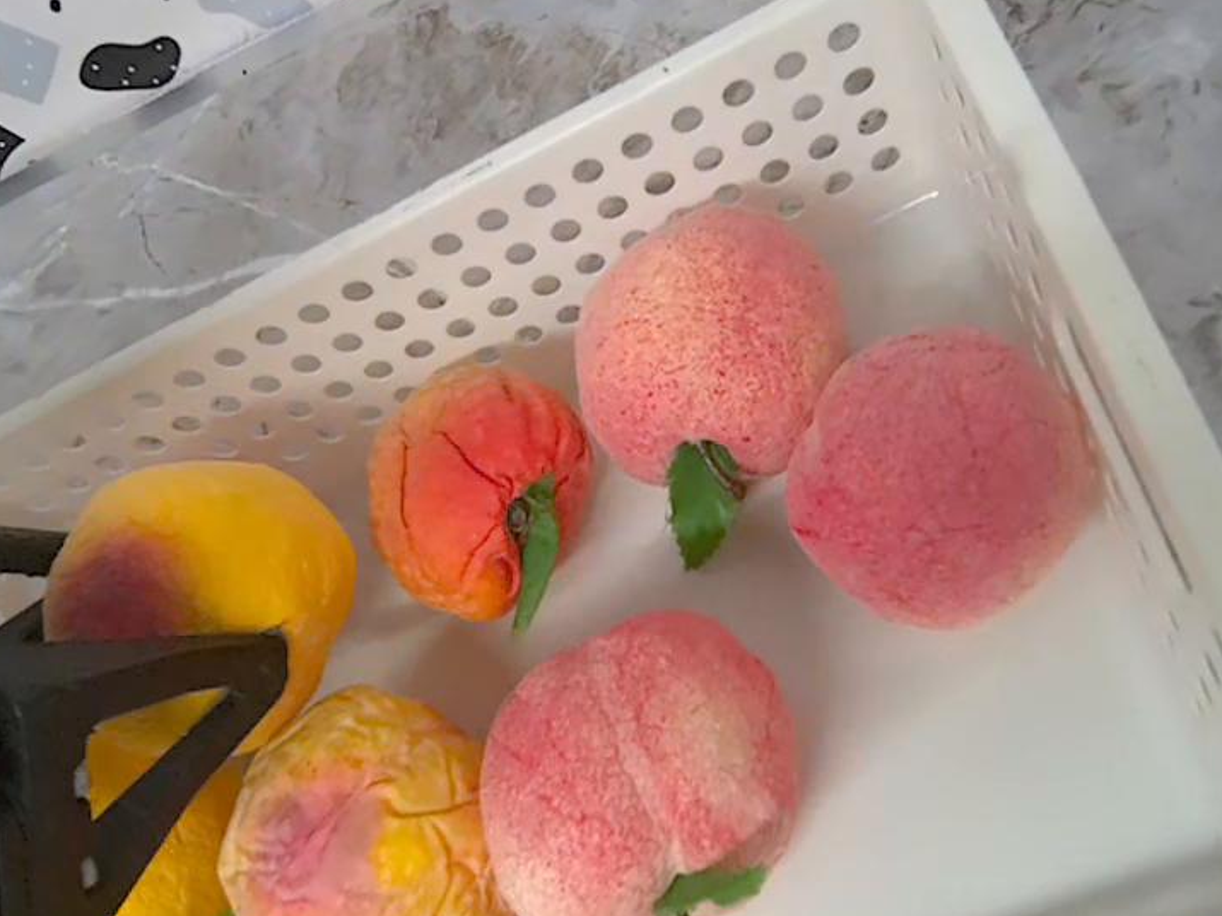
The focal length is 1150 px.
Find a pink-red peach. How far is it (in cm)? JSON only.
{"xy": [645, 737], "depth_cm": 24.6}
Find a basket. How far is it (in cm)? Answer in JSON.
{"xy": [1101, 880], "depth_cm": 26.3}
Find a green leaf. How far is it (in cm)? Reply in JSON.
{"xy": [703, 481], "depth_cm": 30.2}
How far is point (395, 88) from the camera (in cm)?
45.6
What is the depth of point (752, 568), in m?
0.321
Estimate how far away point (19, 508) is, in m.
0.357
